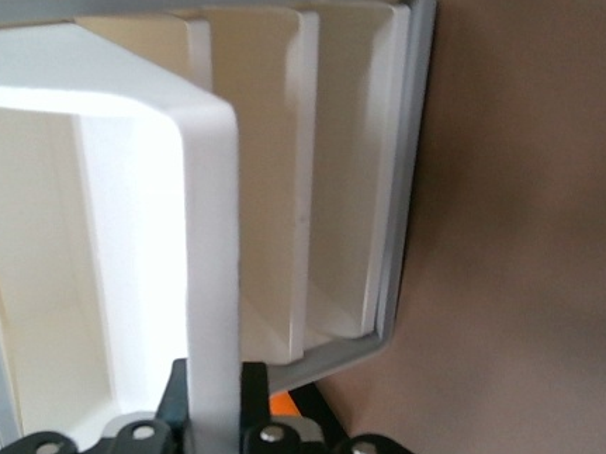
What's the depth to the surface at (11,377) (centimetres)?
29.2 cm
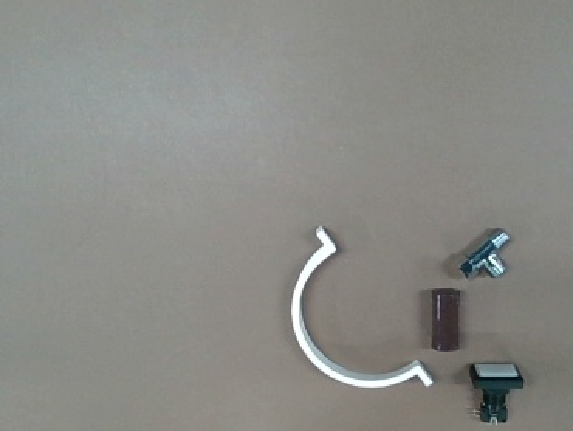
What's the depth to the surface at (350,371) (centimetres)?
63.2 cm
